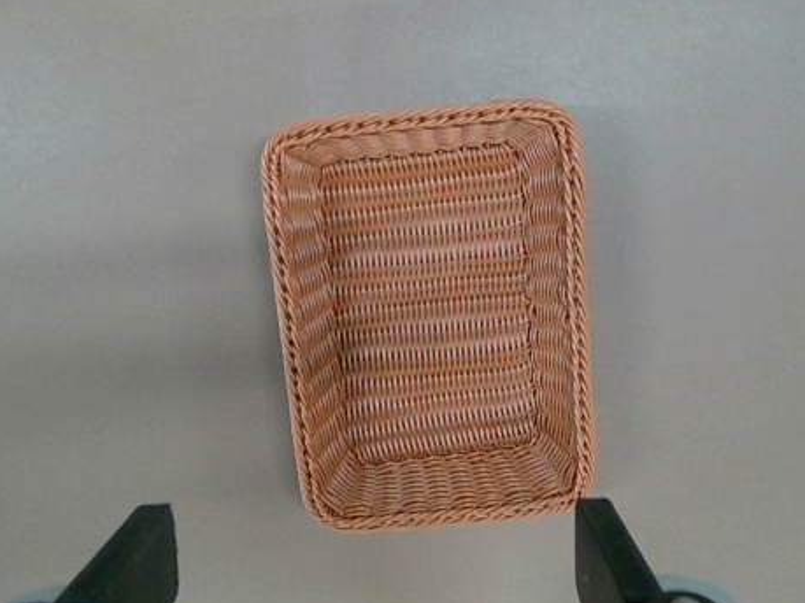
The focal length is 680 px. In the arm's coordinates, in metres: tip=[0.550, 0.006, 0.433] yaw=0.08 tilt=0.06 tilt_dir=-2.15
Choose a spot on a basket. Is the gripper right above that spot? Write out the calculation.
Basket: at (427, 228)
Going straight down, the gripper lands at: (422, 253)
Error right in the image ≈ 0.004 m
Error up in the image ≈ 0.022 m
Image right, in the arm's axes = (cos(yaw), sin(yaw)) = (cos(0.08), sin(0.08)) = (0.997, 0.080)
Image up, in the arm's axes = (-sin(yaw), cos(yaw)) = (-0.080, 0.997)
Move = error right × image right + error up × image up = 0.004 × (0.997, 0.080) + 0.022 × (-0.080, 0.997) = (0.002, 0.022) m
New position = tip + move = (0.550, 0.006) + (0.002, 0.022) = (0.552, 0.028) m
Length of the move = √(0.002² + 0.022²) = 0.022 m
Lined up (within 0.02 m)? 0.022 ≥ 0.02, so no
